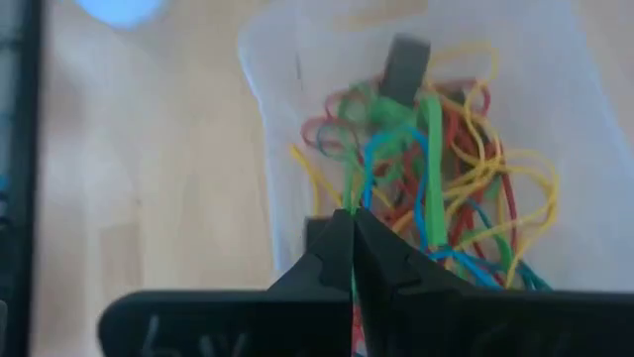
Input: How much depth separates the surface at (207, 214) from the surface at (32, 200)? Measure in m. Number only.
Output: 0.037
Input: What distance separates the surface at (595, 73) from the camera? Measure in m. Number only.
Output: 0.191
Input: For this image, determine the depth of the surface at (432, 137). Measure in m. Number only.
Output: 0.160
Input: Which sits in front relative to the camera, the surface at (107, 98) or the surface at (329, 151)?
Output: surface at (329, 151)
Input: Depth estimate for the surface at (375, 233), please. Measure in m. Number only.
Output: 0.087
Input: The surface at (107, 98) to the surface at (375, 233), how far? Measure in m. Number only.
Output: 0.275
